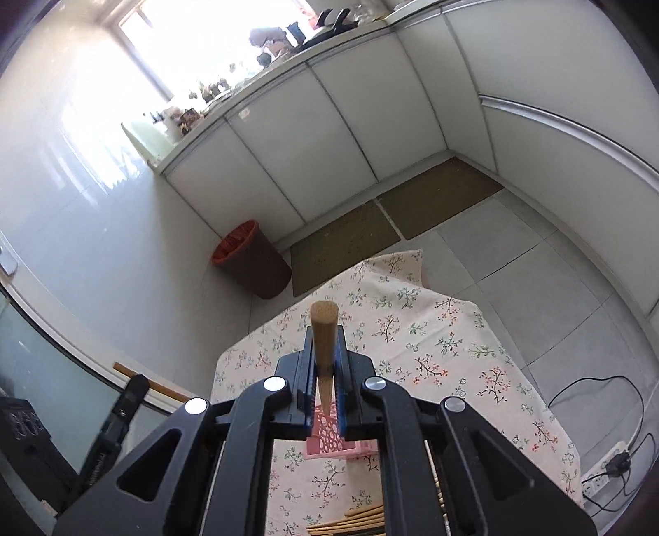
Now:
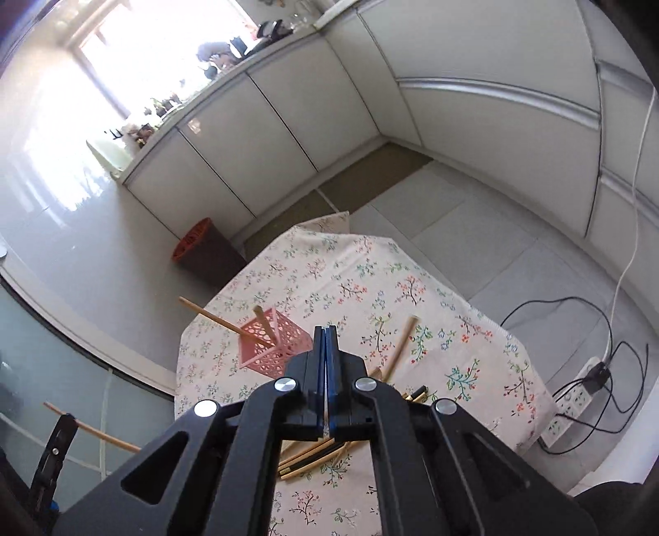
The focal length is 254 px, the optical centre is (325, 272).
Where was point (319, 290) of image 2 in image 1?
[392, 358]
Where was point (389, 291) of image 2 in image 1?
[471, 382]
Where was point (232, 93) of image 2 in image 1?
[289, 85]
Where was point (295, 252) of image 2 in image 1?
[363, 299]
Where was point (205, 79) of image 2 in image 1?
[257, 66]
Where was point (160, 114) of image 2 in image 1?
[206, 99]
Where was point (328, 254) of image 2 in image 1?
[403, 312]
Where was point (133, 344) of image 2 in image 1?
[162, 361]
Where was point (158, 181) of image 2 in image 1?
[200, 174]
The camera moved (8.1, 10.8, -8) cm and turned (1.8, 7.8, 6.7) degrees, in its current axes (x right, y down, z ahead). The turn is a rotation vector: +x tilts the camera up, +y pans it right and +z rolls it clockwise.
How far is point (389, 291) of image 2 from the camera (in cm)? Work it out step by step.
Match in image 1: (471, 382)
Lens distortion: too large to triangulate
Depth ~ 39.0 cm
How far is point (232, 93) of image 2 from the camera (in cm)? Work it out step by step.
Match in image 1: (289, 85)
Lens distortion: too large to triangulate
Depth ~ 85.6 cm
